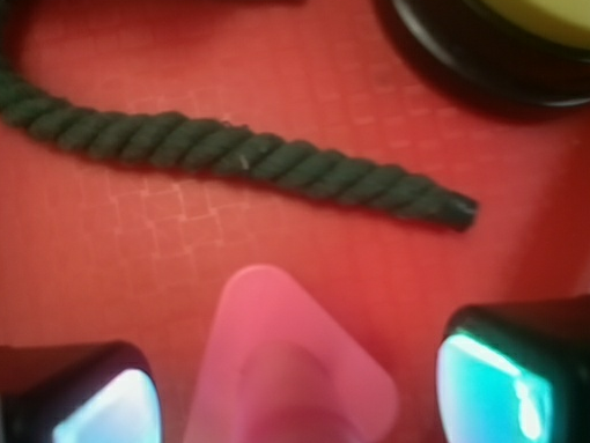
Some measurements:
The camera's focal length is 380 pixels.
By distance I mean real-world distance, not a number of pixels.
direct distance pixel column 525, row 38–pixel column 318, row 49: 5.3 centimeters
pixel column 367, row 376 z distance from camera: 8.5 centimeters
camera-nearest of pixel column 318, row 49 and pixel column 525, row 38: Pixel column 525, row 38
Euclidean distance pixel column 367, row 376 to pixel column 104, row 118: 8.7 centimeters
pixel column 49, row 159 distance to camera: 9.9 centimeters
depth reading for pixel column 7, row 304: 9.3 centimeters
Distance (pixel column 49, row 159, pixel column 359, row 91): 8.6 centimeters
